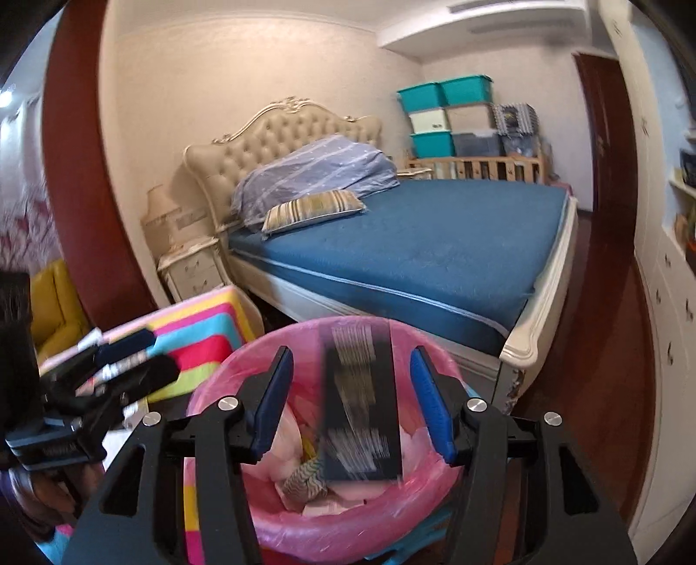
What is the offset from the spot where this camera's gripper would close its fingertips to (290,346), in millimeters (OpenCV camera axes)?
(-68, 30, 167)

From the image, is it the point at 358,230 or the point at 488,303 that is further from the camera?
the point at 358,230

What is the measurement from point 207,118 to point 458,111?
2.523 m

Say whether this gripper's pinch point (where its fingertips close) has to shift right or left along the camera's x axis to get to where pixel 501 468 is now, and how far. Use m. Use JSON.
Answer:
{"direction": "right", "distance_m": 0.037}

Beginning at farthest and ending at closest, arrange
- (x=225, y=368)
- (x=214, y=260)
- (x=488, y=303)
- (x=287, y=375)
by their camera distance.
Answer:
(x=214, y=260) > (x=488, y=303) > (x=225, y=368) > (x=287, y=375)

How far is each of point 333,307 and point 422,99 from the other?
9.601 feet

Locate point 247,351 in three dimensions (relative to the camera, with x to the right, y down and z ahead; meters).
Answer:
(-0.112, 0.069, 0.273)

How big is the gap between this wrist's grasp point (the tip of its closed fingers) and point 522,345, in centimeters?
51.0

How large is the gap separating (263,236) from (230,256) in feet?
2.133

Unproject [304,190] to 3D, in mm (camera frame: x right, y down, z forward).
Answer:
(-303, -646, 1685)

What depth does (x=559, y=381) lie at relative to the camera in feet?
2.792

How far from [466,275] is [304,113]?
221.4cm

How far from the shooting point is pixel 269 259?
4.395ft

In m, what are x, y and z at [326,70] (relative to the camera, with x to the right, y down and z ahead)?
(-0.251, -2.288, 2.128)

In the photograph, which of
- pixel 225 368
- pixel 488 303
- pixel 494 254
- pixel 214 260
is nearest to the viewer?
pixel 225 368

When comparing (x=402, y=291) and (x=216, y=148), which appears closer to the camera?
(x=402, y=291)

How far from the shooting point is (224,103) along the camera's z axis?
1659 millimetres

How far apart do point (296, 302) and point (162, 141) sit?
1.664 m

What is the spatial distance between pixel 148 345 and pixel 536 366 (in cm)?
74.8

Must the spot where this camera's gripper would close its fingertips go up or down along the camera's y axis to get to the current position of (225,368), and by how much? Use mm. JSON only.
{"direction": "down", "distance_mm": 47}

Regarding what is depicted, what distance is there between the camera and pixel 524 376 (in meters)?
0.470

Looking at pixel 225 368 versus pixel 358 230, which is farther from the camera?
pixel 358 230

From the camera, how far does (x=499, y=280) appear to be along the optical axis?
572mm

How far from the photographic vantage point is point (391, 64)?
8.593ft

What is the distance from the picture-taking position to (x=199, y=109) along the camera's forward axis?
60.84 inches

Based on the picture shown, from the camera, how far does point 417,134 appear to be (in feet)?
9.428

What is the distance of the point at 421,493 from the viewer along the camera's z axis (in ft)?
0.377
